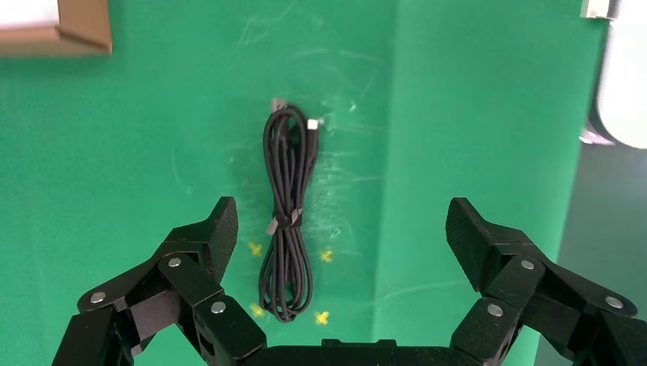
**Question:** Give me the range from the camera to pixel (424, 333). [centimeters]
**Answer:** around 30.8 cm

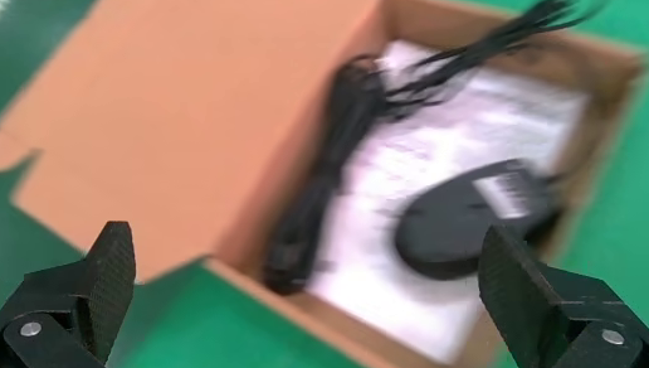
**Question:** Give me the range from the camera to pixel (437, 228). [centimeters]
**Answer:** around 35.3 cm

